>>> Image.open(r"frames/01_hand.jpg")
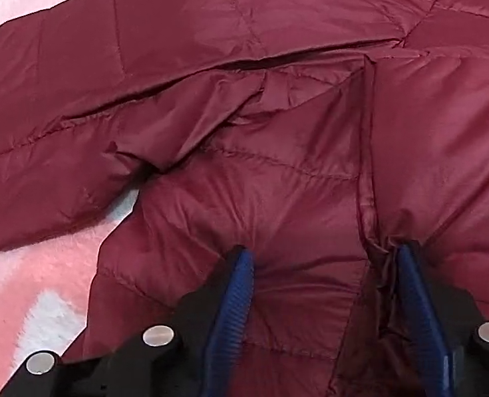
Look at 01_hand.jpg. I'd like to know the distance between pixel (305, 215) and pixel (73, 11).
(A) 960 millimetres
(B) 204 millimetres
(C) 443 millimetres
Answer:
(B)
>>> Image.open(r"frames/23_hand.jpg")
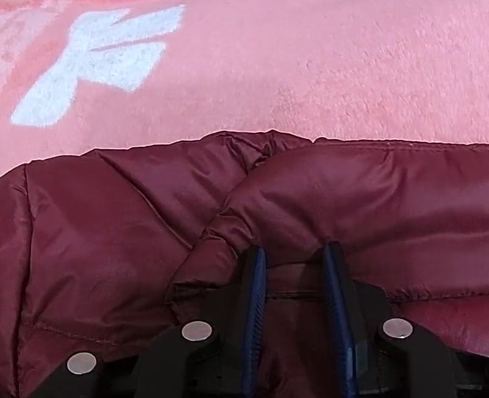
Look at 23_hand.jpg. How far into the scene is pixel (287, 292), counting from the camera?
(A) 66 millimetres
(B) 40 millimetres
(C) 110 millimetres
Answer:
(C)
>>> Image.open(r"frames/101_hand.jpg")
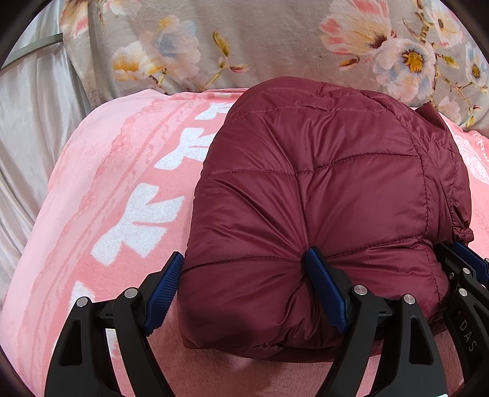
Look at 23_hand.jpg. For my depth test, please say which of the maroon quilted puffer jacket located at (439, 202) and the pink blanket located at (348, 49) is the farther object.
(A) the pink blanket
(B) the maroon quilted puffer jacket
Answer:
(A)
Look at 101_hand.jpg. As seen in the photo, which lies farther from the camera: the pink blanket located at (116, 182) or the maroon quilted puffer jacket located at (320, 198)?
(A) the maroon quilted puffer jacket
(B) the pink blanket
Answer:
(B)
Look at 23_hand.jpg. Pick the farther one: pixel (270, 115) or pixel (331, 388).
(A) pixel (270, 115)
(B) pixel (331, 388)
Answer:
(A)
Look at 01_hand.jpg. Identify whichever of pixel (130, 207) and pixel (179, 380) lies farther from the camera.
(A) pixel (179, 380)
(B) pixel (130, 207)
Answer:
(B)
